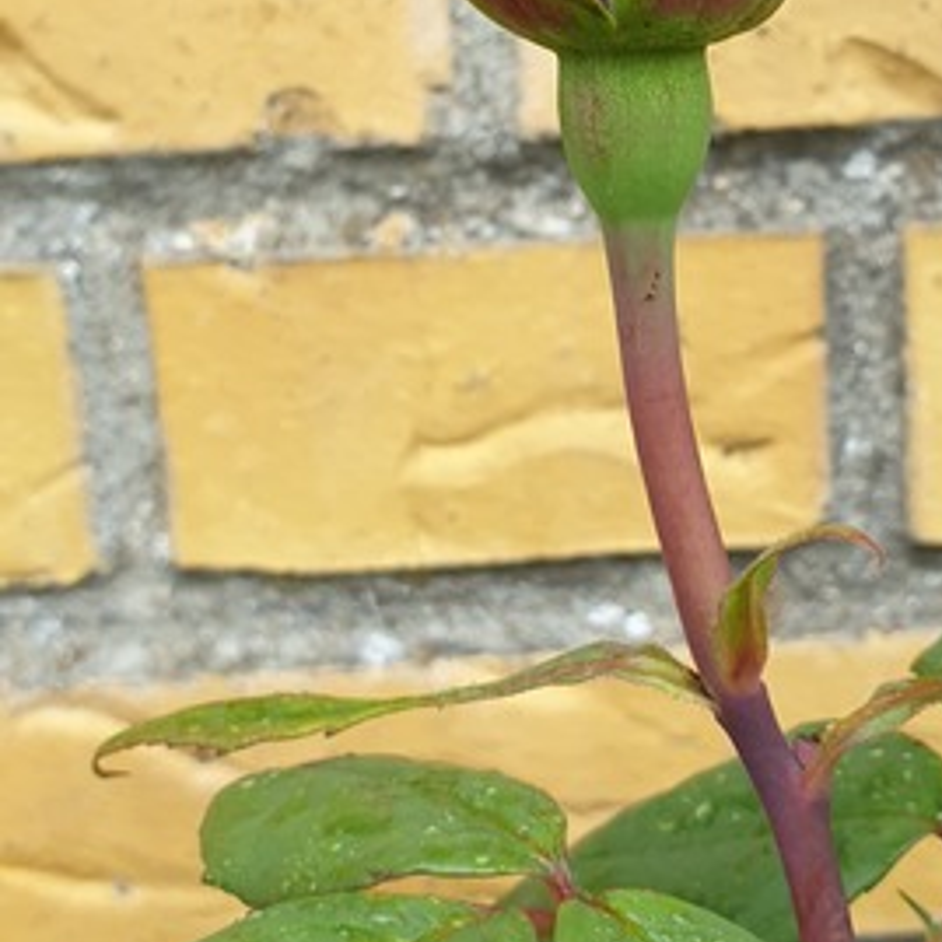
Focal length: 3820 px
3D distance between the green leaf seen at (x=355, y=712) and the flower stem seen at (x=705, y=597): 33 mm
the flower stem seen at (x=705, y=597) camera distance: 338 mm
